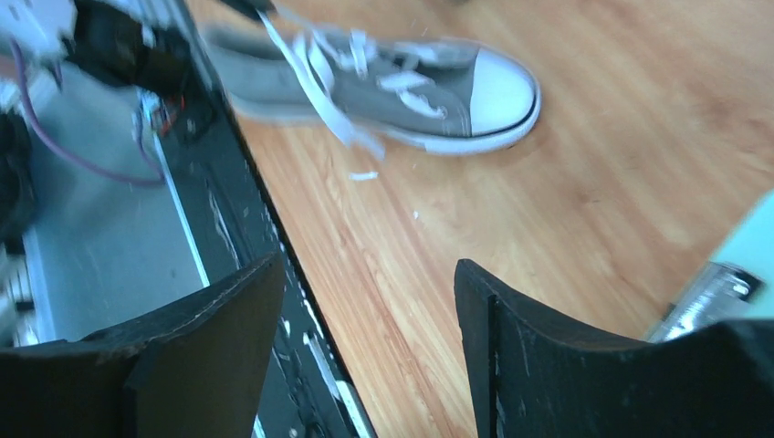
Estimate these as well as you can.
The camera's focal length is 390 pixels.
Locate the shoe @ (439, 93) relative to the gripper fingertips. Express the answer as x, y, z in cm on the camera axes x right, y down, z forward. (4.8, -11.0, 14.3)
